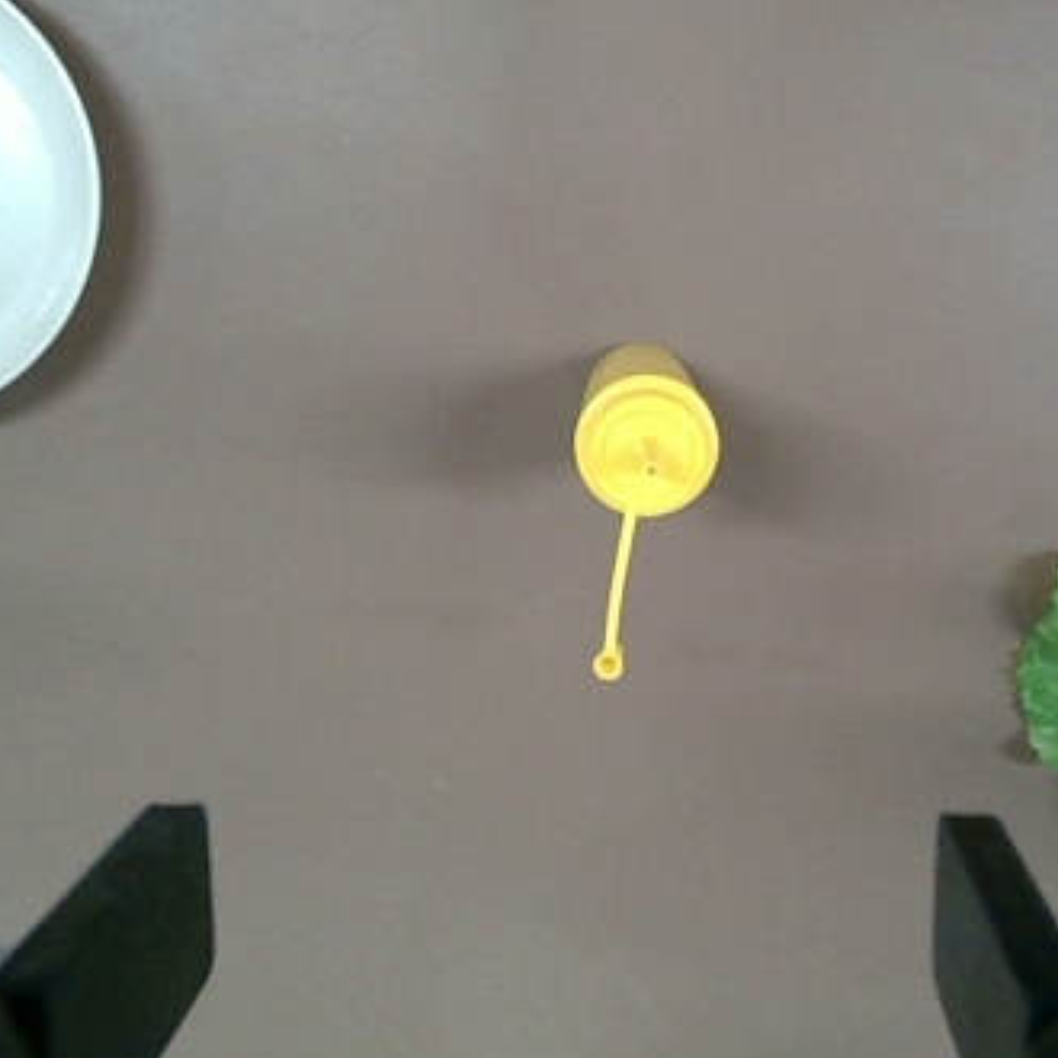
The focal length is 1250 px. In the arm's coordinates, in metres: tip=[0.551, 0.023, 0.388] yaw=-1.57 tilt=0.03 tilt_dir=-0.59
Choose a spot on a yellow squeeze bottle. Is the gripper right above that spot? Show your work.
Yellow squeeze bottle: pixel (646, 447)
Going straight down, the gripper lands at: (613, 505)
Offset right in the picture ~ 0.010 m
Offset up in the picture ~ 0.020 m
Picture right, in the arm's axes = (cos(yaw), sin(yaw)) = (cos(-1.57), sin(-1.57)) = (0.001, -1.000)
Picture up, in the arm's axes = (-sin(yaw), cos(yaw)) = (1.000, 0.001)
Move = offset right * picture right + offset up * picture up = 0.010 * (0.001, -1.000) + 0.020 * (1.000, 0.001) = (0.020, -0.010) m
Goal = tip + move = (0.551, 0.023) + (0.020, -0.010) = (0.571, 0.013) m
Length of the move = sqrt(0.020**2 + (-0.010)**2) = 0.022 m
Lined up (within 0.02 m)? 0.022 >= 0.02, so no
